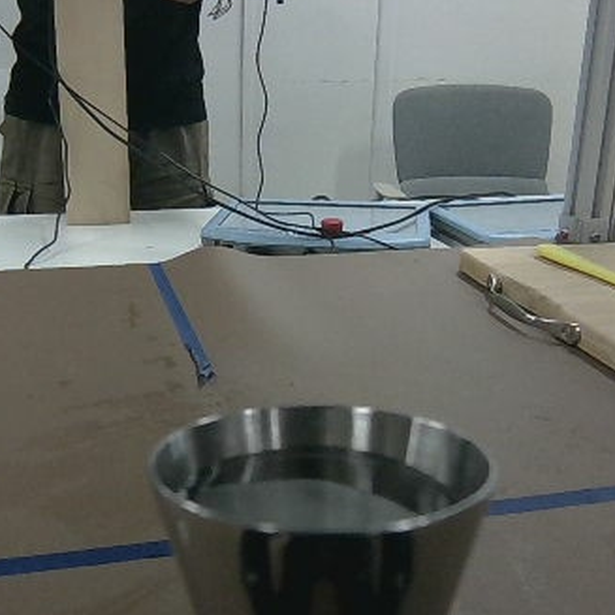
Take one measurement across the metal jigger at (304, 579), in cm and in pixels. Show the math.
Real size ≈ 5.8 cm
Endpoints: (185, 579), (457, 579)
Size in the image = 457 - 185 = 272 px
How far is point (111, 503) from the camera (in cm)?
36.3
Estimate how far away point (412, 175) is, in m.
2.397
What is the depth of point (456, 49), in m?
2.733
